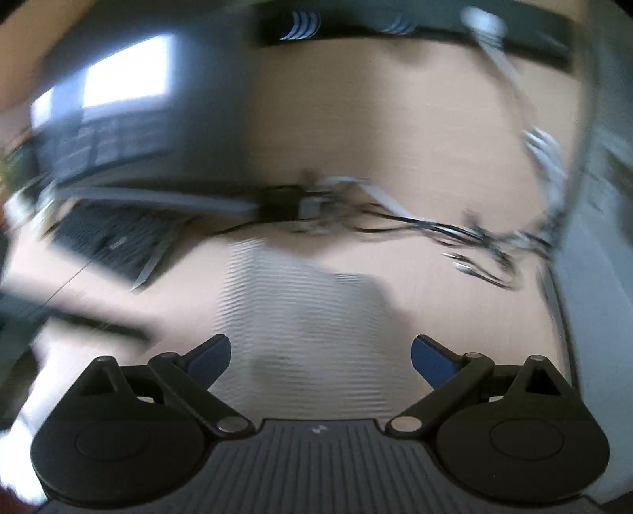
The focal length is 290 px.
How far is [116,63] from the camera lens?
271 mm

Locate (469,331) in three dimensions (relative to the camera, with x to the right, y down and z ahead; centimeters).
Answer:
(14.7, 6.2, 26.6)

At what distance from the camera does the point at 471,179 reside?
394 millimetres

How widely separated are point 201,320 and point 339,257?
0.180m

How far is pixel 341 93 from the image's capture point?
0.393 metres

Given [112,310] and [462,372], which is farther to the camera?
[112,310]

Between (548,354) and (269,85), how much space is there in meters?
0.539

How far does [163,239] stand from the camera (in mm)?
390

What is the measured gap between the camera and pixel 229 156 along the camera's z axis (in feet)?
0.988

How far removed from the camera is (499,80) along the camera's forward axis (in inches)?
11.45

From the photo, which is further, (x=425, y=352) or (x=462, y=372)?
(x=425, y=352)

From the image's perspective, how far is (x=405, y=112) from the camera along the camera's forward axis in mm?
377

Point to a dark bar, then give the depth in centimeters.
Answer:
[395, 23], 29.5 centimeters

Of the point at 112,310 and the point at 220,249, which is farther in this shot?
the point at 220,249

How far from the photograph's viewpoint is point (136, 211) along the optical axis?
1.300 ft

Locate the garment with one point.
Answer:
(304,316)

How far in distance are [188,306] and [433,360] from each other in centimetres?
27.5

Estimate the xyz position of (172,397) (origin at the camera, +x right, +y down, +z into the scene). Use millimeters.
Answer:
(-39, 33, 65)

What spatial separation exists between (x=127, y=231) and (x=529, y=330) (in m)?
0.540
